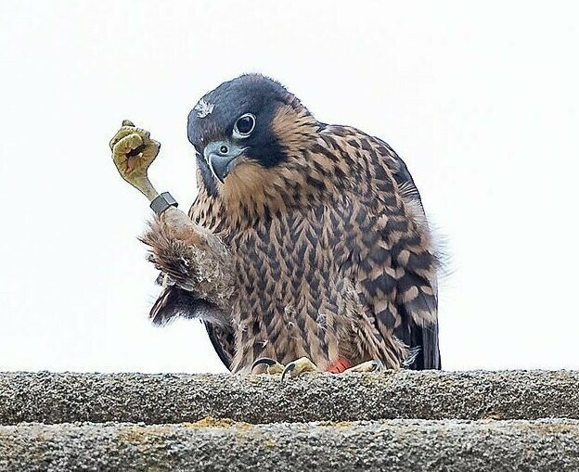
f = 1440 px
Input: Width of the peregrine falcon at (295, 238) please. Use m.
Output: 0.158 m.
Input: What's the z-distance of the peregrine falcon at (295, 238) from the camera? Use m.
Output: 0.887 m.
